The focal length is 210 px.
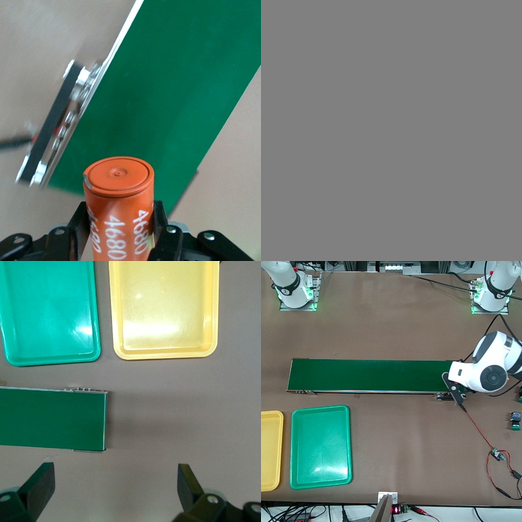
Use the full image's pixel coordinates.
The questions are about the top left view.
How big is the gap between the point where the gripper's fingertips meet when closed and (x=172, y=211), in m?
0.115

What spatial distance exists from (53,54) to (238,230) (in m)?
0.465

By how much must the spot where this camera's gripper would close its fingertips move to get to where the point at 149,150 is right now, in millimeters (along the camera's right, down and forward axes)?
(27, -43, 58)

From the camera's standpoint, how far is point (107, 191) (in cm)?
11.7

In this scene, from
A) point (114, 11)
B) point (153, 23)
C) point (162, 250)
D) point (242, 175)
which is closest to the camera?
point (162, 250)

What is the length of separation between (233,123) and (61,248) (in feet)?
1.047

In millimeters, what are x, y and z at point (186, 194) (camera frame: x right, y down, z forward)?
(95, 108, 351)

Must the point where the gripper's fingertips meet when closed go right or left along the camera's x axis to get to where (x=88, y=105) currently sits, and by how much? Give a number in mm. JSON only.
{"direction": "left", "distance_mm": 31}

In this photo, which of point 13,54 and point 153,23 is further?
point 13,54

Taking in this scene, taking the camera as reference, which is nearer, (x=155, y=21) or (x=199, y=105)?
(x=155, y=21)

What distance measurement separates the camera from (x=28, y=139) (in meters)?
0.247

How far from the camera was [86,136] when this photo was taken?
0.198 meters

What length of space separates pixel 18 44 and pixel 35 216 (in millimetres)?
214

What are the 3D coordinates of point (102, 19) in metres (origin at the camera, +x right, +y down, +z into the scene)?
(-0.030, -0.123, 0.234)

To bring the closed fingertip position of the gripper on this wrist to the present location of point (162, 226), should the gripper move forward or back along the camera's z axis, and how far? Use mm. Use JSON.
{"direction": "back", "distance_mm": 43}

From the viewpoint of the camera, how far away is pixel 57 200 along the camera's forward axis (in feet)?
0.931

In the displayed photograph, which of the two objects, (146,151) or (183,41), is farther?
(146,151)

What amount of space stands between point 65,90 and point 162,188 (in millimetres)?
150

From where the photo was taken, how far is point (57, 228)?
0.117 meters

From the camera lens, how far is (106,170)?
0.450 feet

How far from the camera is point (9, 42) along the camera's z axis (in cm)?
21.5

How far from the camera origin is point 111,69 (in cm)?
18.6

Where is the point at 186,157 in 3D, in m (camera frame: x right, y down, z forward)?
(0.063, 0.031, 0.237)

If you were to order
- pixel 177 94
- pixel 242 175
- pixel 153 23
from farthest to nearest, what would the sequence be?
pixel 242 175 → pixel 177 94 → pixel 153 23

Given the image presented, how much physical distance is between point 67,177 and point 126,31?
0.144m

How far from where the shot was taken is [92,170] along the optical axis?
138 millimetres

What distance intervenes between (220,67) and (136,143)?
117 mm
